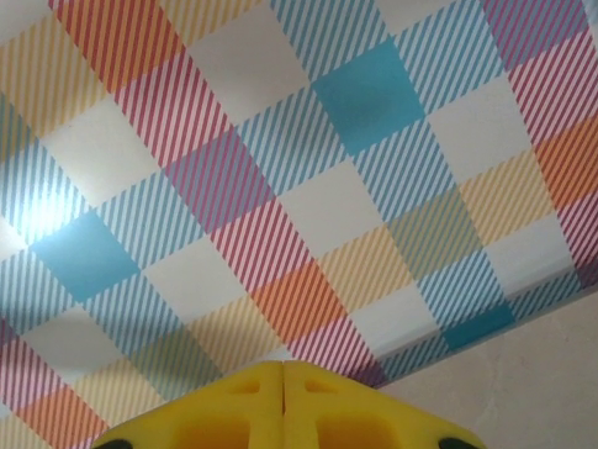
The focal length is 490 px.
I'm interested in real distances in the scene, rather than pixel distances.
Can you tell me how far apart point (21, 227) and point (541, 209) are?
572 mm

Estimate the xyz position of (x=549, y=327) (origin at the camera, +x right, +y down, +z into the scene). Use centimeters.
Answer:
(26.4, 10.8, 52.6)

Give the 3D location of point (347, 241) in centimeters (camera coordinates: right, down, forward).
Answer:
(5.3, 1.8, 54.6)

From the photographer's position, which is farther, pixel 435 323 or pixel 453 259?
pixel 435 323

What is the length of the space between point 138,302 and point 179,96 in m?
0.244

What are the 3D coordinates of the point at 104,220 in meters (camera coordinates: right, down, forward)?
(-0.209, -0.005, 0.509)

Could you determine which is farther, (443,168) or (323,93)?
(443,168)

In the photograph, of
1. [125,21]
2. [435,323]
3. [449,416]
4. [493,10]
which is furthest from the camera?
[435,323]

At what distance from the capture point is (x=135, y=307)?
558mm

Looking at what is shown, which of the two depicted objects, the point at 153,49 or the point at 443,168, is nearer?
the point at 153,49

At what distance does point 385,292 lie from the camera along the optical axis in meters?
0.580

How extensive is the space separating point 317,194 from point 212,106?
143 millimetres

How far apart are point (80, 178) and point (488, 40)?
0.430 meters

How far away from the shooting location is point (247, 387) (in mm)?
81

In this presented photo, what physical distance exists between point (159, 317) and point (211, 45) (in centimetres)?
31.4

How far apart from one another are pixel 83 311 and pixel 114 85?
10.45 inches

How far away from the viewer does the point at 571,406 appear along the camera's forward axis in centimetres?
44.9

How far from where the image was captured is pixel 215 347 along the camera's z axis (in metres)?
0.591

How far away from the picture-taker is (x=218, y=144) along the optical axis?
0.486 metres

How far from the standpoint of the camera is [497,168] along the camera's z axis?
527 millimetres

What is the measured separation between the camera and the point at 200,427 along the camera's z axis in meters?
0.072

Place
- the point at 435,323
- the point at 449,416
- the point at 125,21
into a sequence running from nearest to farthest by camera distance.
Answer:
the point at 125,21 < the point at 449,416 < the point at 435,323

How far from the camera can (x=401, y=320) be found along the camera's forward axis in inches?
23.60
